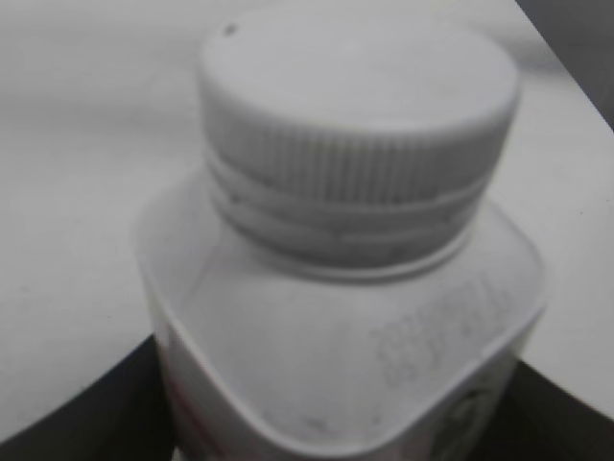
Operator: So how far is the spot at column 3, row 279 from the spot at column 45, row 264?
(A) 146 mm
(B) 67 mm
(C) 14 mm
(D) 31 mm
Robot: C
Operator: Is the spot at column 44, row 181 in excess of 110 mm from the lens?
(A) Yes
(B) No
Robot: A
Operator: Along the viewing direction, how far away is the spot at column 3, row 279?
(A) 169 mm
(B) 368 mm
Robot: A
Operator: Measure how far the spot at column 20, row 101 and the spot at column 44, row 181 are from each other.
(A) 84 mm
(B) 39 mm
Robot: A
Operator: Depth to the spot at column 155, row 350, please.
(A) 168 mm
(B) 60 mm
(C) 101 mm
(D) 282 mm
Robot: C
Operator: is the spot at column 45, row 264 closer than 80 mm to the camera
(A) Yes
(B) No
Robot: B
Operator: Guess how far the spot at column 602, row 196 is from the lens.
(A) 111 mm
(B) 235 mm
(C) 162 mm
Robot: B
